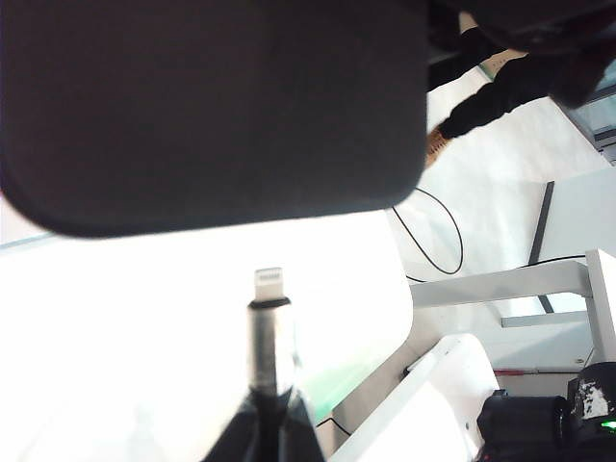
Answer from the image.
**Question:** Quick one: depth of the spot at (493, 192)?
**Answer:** About 2282 mm.

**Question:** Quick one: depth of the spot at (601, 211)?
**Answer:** About 2279 mm.

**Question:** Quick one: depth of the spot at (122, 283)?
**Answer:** About 256 mm.

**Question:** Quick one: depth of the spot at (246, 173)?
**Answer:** About 75 mm.

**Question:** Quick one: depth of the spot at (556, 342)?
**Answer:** About 976 mm.

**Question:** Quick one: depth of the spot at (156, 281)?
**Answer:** About 271 mm.

